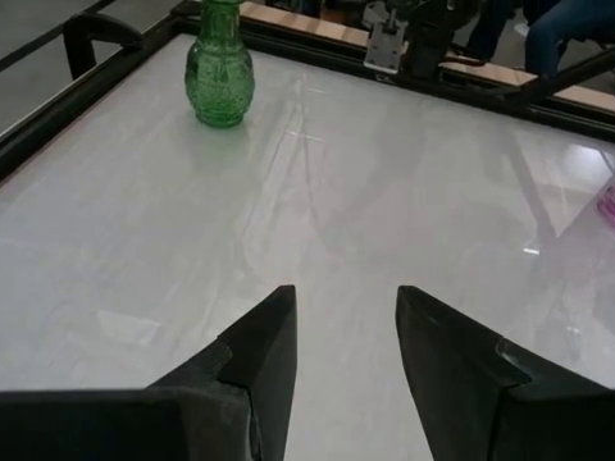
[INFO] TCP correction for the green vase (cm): left 10.2 / up 7.4
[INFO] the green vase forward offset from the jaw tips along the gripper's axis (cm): 35.1
